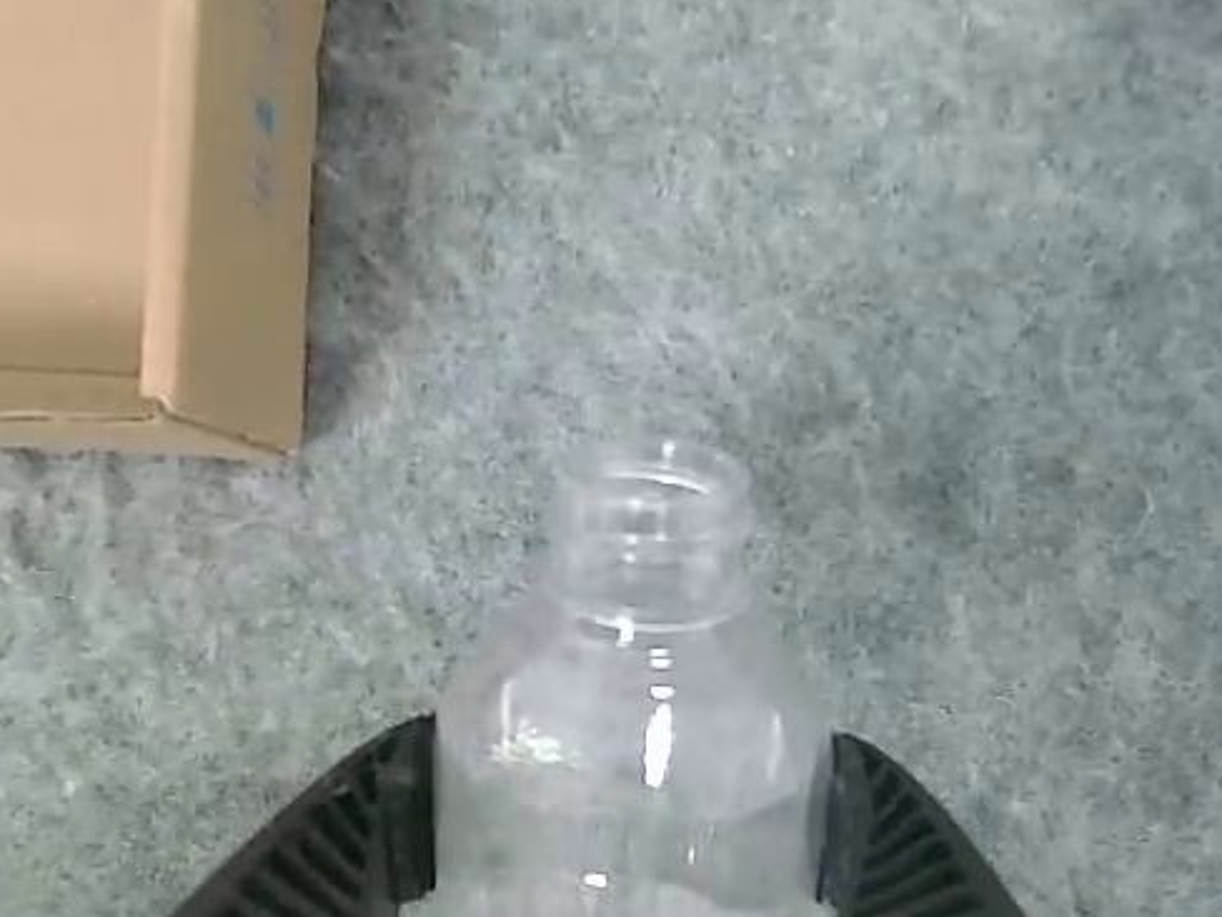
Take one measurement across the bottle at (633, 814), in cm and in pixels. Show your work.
Real size ~ 4.3 cm
Endpoints: (438, 810), (812, 818)
Size in the image = sqrt((812 - 438)**2 + (818 - 810)**2) = 374 px
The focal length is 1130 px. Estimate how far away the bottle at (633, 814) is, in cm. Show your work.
Depth = focal length * real size / size in the image = 1130 * 4.3 / 374 = 13.0 cm
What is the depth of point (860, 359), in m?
0.197
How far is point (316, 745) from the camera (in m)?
0.200
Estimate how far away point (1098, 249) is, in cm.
19.6
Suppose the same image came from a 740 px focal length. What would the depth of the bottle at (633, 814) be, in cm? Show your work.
Depth = focal length * real size / size in the image = 740 * 4.3 / 374 = 8.5 cm
